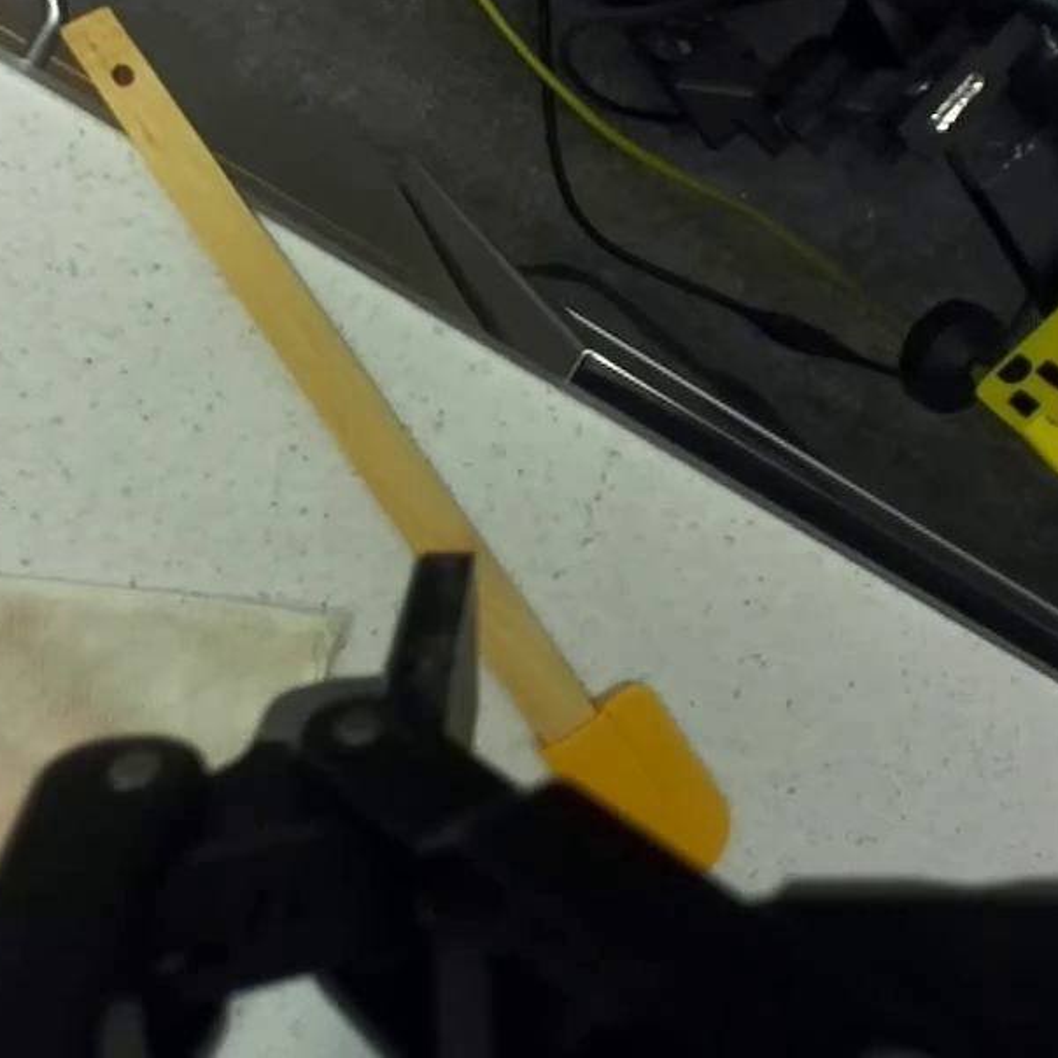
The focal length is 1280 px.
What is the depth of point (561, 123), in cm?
111.6
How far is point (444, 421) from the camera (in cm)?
33.2
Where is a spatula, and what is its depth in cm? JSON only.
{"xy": [370, 431], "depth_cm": 32.5}
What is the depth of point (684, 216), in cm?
115.3
